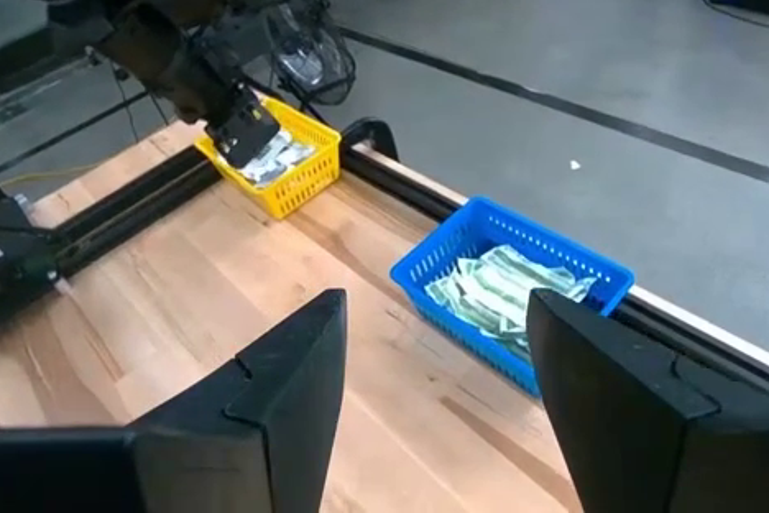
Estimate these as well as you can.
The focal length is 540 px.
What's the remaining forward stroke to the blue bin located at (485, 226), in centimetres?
34.5 centimetres
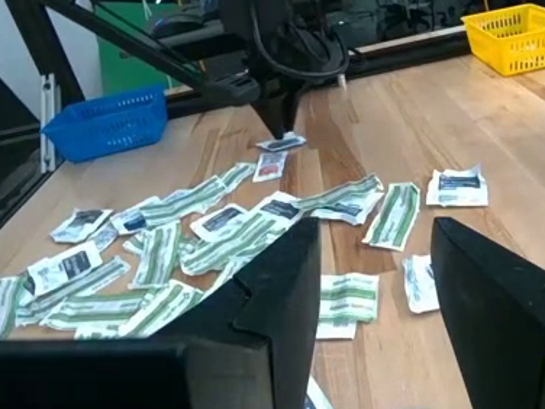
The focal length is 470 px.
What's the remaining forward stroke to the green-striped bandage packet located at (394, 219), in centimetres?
24.6 centimetres
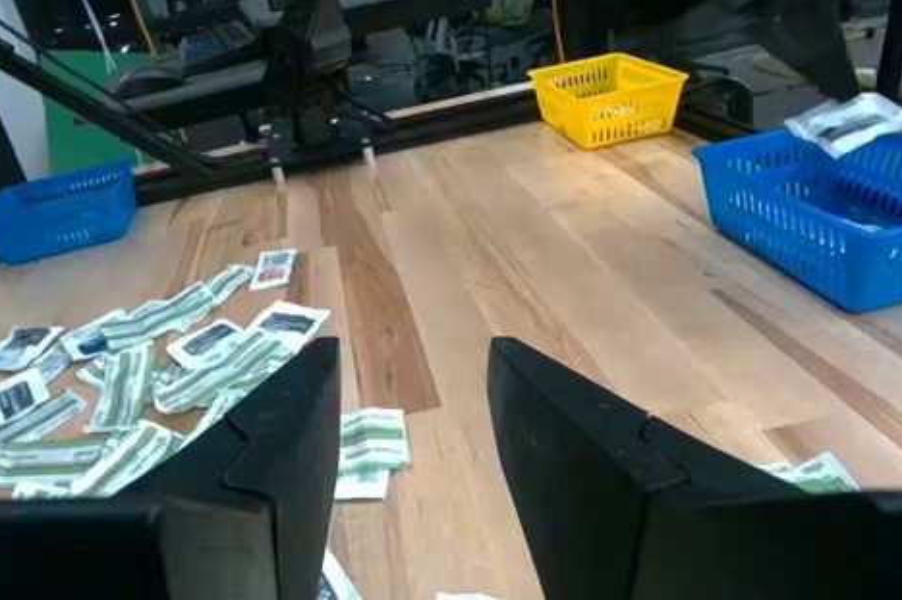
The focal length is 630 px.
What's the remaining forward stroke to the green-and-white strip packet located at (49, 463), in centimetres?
18.9 centimetres
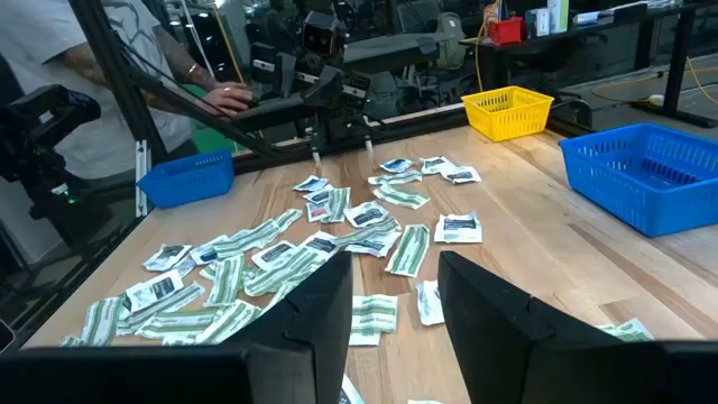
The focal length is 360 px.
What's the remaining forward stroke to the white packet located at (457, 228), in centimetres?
27.7 centimetres
